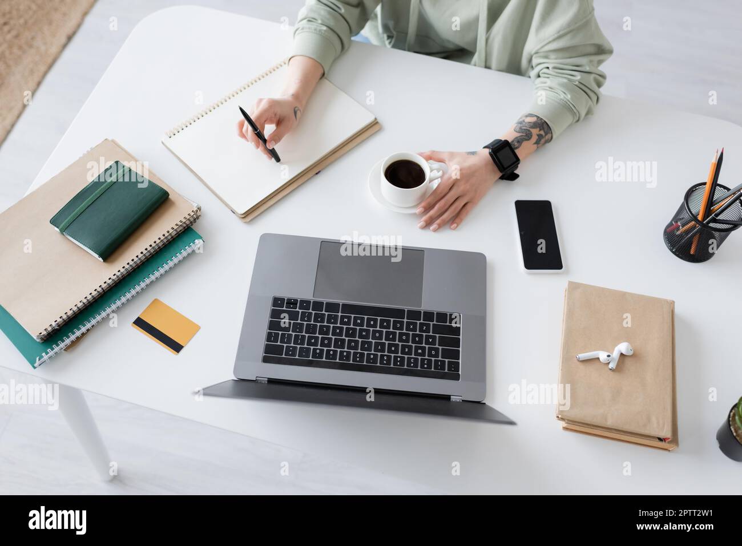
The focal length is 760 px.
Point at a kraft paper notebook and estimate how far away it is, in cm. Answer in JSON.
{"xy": [294, 150], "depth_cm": 120.5}
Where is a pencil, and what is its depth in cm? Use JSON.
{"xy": [710, 195], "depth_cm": 107.5}
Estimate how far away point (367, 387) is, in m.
1.019
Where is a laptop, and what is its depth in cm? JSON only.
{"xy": [366, 327], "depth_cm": 105.8}
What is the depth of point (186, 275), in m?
1.112
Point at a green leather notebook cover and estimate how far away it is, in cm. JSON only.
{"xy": [109, 210], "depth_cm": 109.7}
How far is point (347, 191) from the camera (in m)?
1.185
